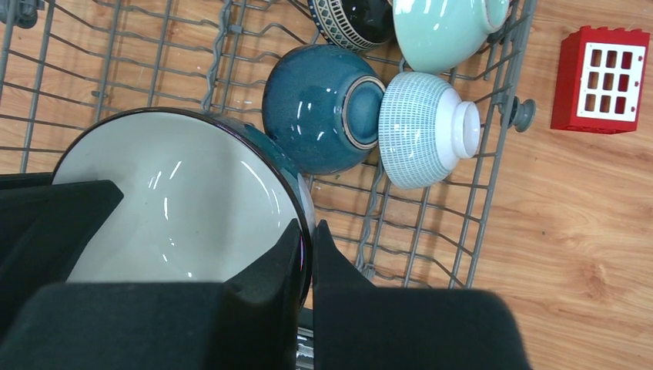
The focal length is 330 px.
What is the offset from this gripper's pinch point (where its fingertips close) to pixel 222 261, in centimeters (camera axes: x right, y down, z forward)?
(-4.5, 2.0, 1.9)

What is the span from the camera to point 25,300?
0.409ft

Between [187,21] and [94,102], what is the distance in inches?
5.79

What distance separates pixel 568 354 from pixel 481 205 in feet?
0.63

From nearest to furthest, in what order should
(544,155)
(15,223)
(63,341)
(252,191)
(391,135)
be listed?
(63,341)
(15,223)
(252,191)
(391,135)
(544,155)

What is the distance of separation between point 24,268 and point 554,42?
470 mm

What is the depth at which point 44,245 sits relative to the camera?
0.418 ft

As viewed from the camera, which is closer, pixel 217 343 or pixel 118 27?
pixel 217 343

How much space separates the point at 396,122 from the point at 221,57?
22.6cm

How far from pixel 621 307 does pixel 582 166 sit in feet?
0.53

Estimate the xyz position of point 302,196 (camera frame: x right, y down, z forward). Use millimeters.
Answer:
(-8, 5, 133)

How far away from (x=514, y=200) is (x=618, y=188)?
0.11 metres

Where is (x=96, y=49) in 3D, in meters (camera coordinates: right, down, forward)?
(-0.266, -0.157, 0.385)

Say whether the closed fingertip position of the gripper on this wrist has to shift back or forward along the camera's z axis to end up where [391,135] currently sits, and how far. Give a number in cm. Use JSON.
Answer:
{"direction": "forward", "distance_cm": 12.6}

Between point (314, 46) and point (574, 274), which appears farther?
point (574, 274)

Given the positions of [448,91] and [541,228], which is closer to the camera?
[448,91]

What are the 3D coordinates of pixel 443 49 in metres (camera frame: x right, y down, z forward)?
(0.105, -0.117, 0.289)

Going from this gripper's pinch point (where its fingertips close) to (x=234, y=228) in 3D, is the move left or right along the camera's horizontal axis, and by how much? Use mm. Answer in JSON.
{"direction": "left", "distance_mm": 38}

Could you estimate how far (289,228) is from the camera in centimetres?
12.7

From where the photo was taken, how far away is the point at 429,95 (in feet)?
0.89

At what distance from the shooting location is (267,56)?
1.229ft

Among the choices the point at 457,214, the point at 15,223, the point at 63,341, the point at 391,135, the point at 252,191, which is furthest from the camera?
the point at 457,214

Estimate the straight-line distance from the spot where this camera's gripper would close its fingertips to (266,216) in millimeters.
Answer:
23

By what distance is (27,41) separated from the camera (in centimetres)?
39.0

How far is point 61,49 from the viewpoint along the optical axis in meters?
0.39

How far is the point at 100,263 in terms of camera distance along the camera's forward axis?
0.500 ft

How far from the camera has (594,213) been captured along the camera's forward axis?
35.9 cm
